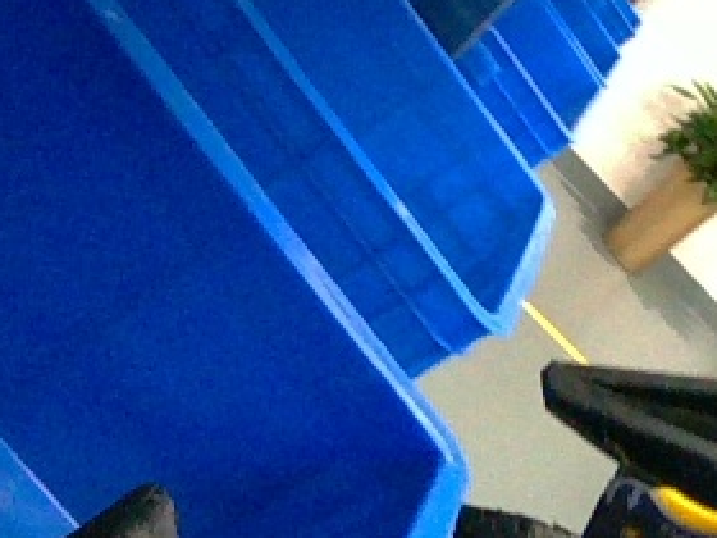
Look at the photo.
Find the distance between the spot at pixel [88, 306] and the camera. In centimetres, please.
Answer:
45.1 cm.
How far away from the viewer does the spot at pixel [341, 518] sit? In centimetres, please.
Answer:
43.5 cm.
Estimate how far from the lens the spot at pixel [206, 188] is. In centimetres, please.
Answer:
42.3 cm.
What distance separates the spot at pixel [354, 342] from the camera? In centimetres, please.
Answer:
43.1 cm.
